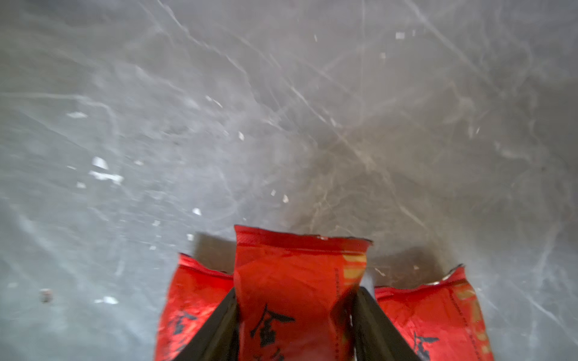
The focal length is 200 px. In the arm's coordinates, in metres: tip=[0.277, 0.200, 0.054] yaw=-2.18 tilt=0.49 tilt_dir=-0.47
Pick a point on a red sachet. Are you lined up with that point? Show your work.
Red sachet: at (306, 324)
Spot straight below the gripper: (296, 297)
Error right in the picture ~ 0.005 m
Error up in the picture ~ -0.002 m
Picture right, in the arm's axes = (cos(yaw), sin(yaw)) = (cos(-2.18), sin(-2.18)) = (-0.572, -0.820)
Picture up, in the arm's axes = (-sin(yaw), cos(yaw)) = (0.820, -0.572)
Move = error right * picture right + error up * picture up = 0.005 * (-0.572, -0.820) + (-0.002) * (0.820, -0.572) = (-0.004, -0.003) m
Goal = tip + move = (0.277, 0.200) + (-0.004, -0.003) = (0.273, 0.197) m
Distance to move = sqrt((-0.004)**2 + (-0.003)**2) = 0.005 m
Lined up (within 0.02 m)? 0.005 < 0.02, so yes
